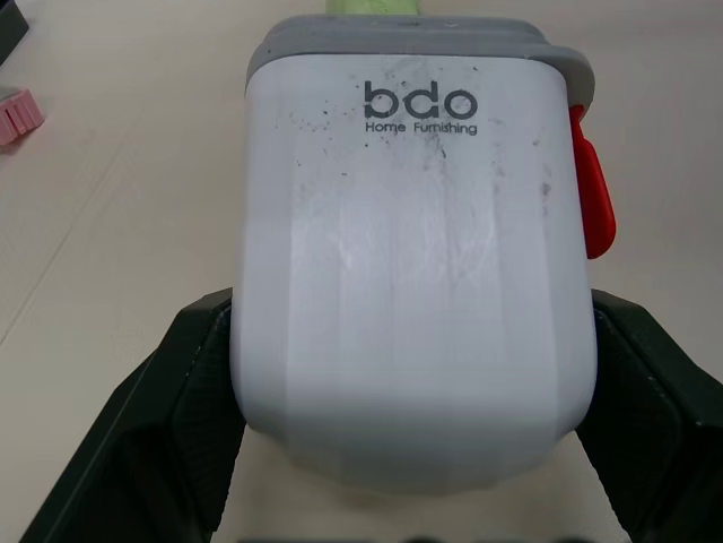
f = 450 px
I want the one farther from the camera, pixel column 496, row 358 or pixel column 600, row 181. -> pixel column 600, row 181
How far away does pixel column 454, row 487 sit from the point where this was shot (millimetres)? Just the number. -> 68
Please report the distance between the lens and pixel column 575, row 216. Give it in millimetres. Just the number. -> 73
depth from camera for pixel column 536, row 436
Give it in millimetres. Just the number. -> 63
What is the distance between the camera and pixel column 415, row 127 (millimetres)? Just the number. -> 74
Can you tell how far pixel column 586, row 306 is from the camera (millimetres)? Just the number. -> 69
